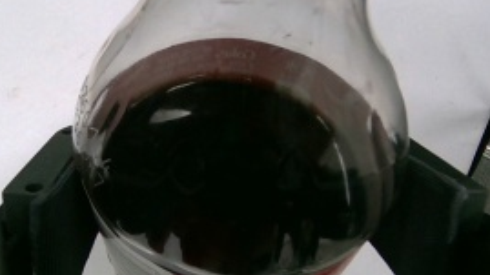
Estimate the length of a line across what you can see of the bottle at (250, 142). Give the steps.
Actual size ≈ 6.8 cm
Edges: (75, 142), (407, 142)
Size in pixels = 407 − 75 = 332 px
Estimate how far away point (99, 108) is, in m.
0.076
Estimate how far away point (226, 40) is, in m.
0.066
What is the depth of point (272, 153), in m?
0.067
